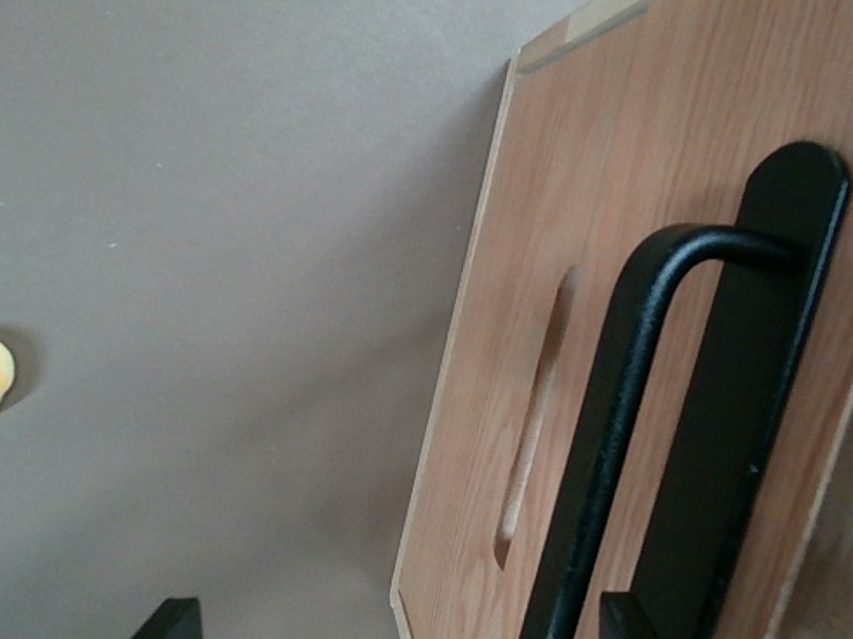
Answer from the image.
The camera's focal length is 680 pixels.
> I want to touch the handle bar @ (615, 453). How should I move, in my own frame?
49 millimetres to the right, then 34 millimetres up, then 13 millimetres back.
